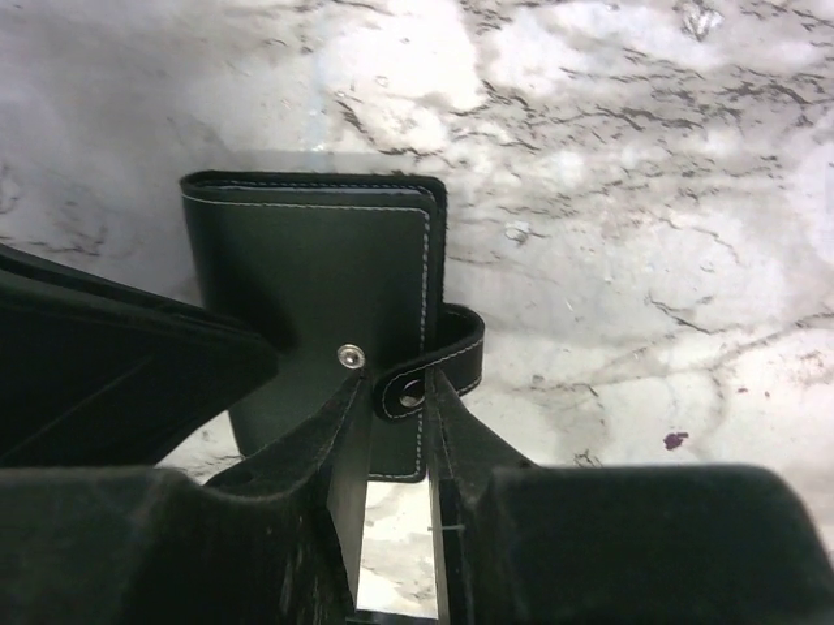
- left or right of the jaws: the card holder @ (326, 261)
- Left.
- How deep is the card holder @ (326, 261) relative to the fingertips, in the gripper's pointing direction? Round it.
- 2 cm.
